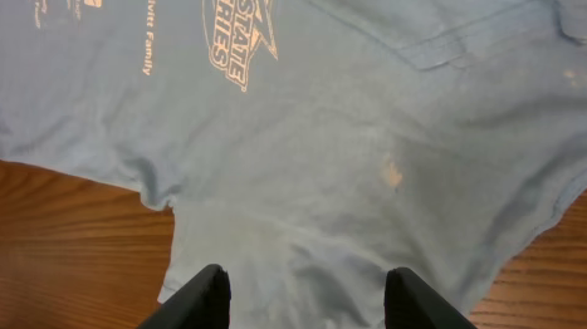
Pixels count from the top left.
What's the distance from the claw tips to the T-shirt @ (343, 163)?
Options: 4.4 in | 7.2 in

7.2 in

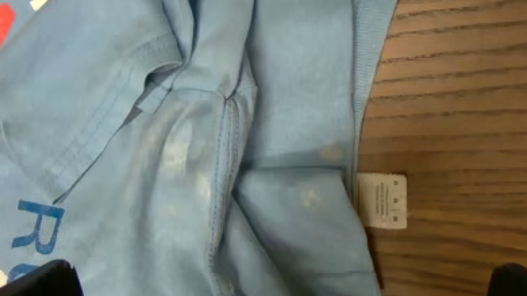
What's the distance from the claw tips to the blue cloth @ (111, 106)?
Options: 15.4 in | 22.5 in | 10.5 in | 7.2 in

7.2 in

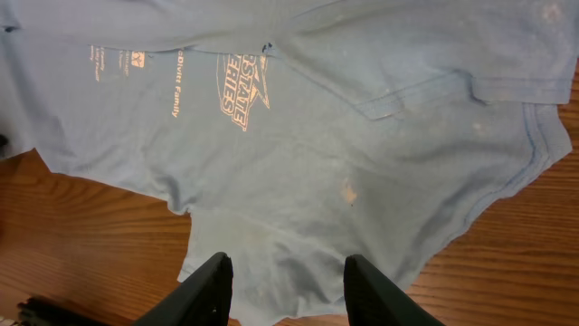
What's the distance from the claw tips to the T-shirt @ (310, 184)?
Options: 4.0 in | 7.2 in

7.2 in

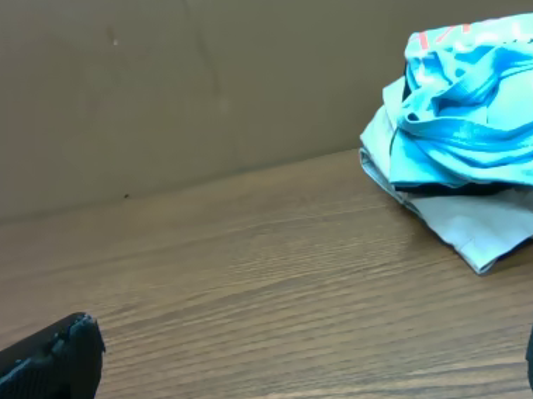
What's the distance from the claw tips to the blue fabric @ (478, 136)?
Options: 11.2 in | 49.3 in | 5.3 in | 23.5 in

11.2 in

